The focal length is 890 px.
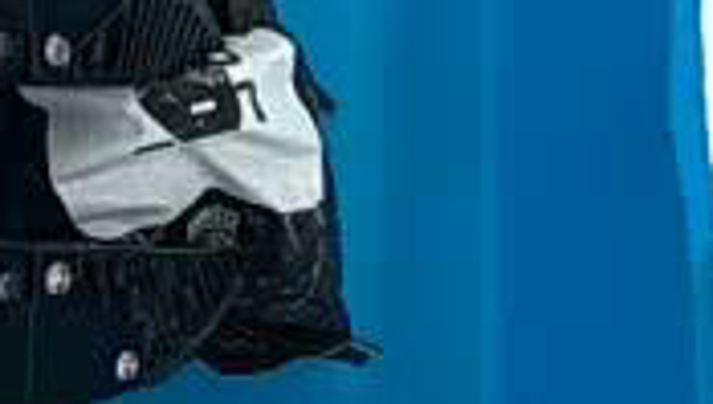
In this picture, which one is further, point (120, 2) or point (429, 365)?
point (429, 365)

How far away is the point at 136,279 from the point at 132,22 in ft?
0.140

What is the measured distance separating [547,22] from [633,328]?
9.0cm

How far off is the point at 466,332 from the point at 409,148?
51mm

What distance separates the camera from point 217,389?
0.664 ft

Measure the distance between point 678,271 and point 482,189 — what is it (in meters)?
0.065

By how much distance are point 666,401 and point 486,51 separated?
114 mm

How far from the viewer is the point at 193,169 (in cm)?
16.7

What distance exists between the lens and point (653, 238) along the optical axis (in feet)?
0.674

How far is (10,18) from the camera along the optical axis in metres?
0.135

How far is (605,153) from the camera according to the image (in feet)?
0.725

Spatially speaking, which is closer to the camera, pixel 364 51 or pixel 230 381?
pixel 230 381

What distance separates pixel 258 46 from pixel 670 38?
103 mm

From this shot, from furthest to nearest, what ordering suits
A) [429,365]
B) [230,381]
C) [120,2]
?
[429,365], [230,381], [120,2]

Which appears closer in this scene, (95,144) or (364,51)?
(95,144)

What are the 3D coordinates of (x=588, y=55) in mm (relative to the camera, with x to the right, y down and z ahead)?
(62, -39, 230)

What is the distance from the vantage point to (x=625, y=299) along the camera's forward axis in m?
0.210

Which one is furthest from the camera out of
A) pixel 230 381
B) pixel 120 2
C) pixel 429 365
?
pixel 429 365

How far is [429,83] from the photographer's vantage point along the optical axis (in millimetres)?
246

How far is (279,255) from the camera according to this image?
0.177 metres

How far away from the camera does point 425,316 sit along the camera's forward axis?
9.08 inches

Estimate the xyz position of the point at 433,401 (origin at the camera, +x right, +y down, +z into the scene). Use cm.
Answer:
(2.0, 5.0, 22.6)

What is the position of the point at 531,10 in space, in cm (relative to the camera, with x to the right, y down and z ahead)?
(5.1, -5.5, 24.9)
